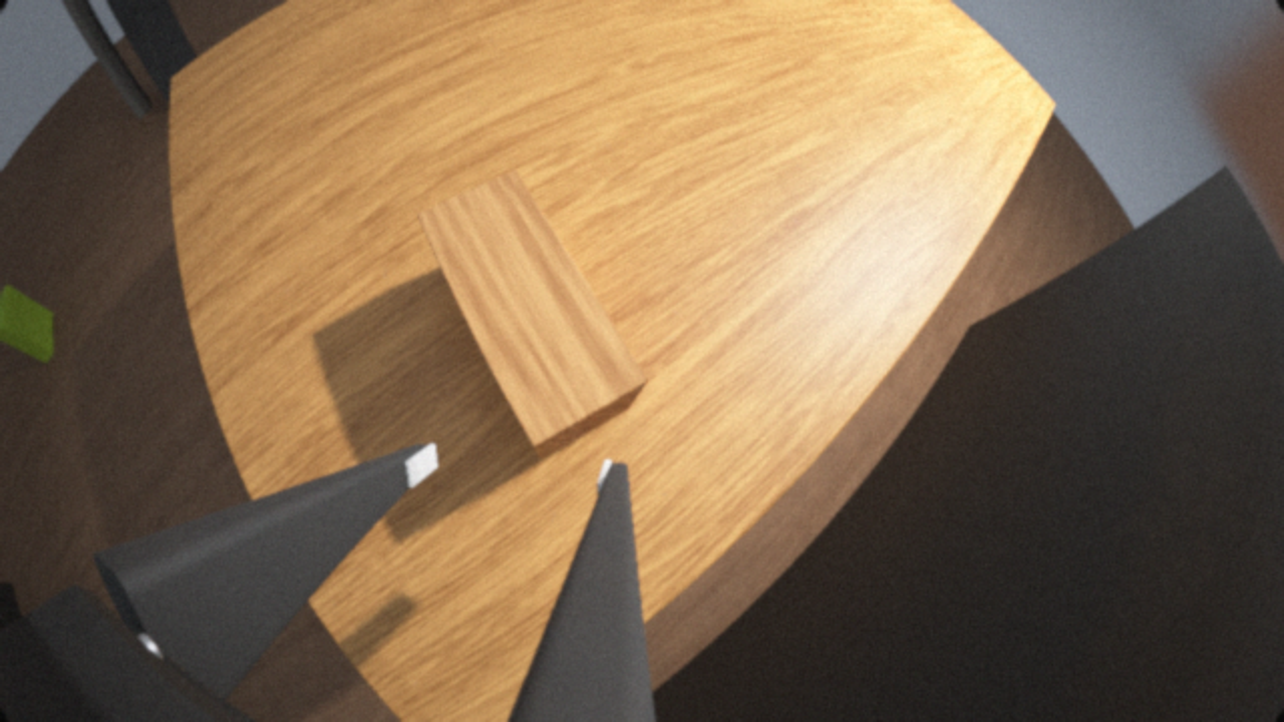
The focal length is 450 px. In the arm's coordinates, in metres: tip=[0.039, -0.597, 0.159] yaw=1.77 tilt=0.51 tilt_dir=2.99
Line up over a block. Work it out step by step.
Block: at (532, 313)
Going straight down, the gripper lands at: (530, 475)
Gap right in the image ≈ -0.002 m
Gap up in the image ≈ 0.063 m
Image right, in the arm's axes = (cos(yaw), sin(yaw)) = (cos(1.77), sin(1.77)) = (-0.198, 0.980)
Image up, in the arm's axes = (-sin(yaw), cos(yaw)) = (-0.980, -0.198)
Move = gap right · image right + gap up · image up = -0.002 · (-0.198, 0.980) + 0.063 · (-0.980, -0.198) = (-0.061, -0.014) m
Goal = tip + move = (0.039, -0.597) + (-0.061, -0.014) = (-0.022, -0.611) m
Length of the move = √((-0.061)² + (-0.014)²) = 0.063 m
Lined up to begin with (within 0.02 m)? 0.063 ≥ 0.02, so no
